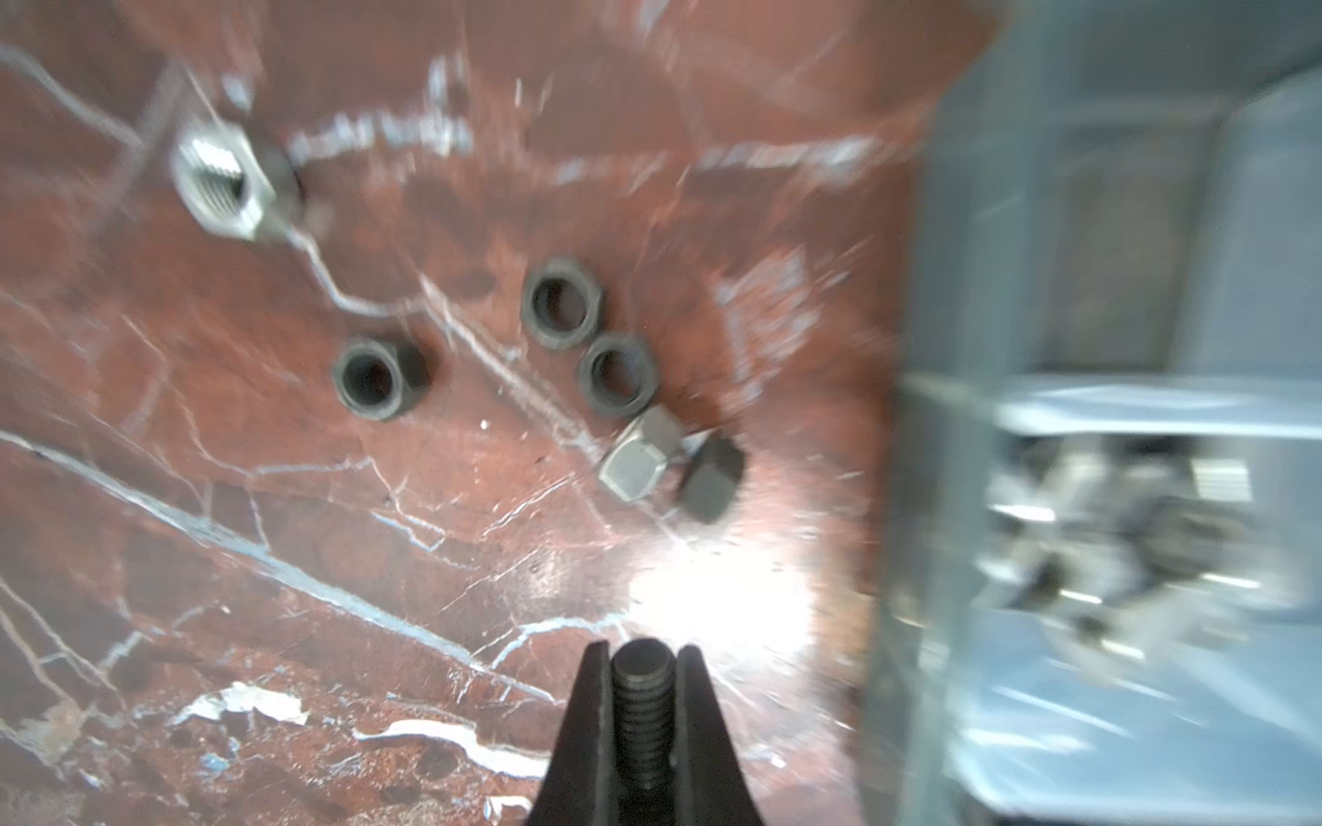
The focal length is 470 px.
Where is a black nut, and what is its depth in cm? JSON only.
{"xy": [379, 374], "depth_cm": 13.8}
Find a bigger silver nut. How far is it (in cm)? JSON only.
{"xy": [231, 173], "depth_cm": 12.2}
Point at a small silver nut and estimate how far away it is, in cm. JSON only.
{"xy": [649, 442], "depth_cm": 11.5}
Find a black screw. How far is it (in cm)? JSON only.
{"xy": [644, 661], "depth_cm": 9.7}
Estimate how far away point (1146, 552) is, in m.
0.101
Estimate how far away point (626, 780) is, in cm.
9.4
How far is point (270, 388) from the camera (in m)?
0.143
